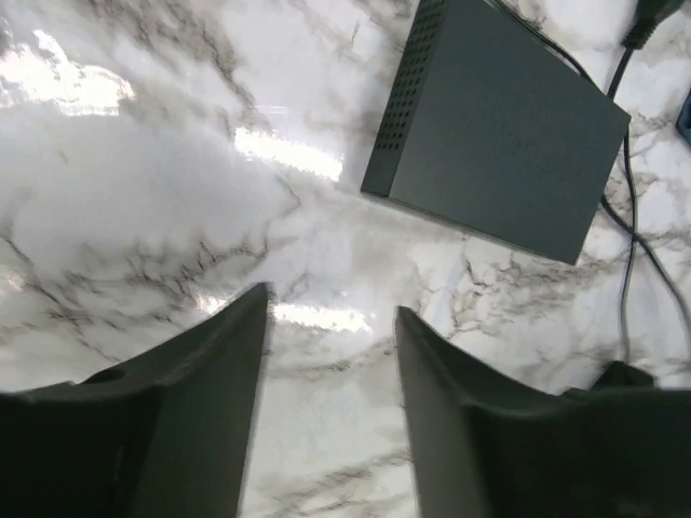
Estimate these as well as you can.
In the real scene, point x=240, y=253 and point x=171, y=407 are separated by 12.6 centimetres, point to point.
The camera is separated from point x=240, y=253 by 18.8 centimetres.
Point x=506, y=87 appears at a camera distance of 20.6 centimetres.
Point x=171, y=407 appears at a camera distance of 6.8 centimetres.
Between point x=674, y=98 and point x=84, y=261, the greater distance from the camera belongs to point x=674, y=98.
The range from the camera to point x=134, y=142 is 15.8 centimetres.
